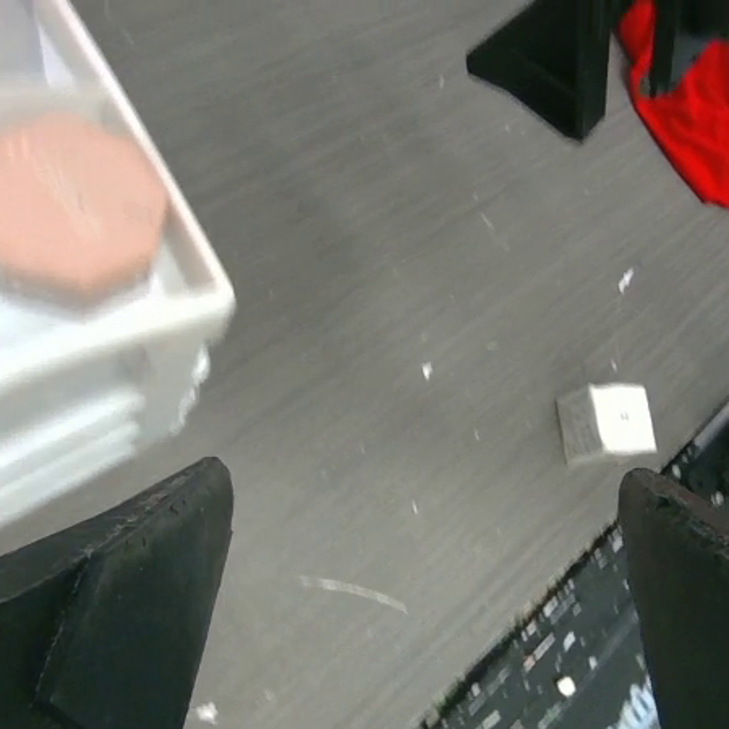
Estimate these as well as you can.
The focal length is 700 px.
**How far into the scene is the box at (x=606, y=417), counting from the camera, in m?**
0.546

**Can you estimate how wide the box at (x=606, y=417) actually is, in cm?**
6.9

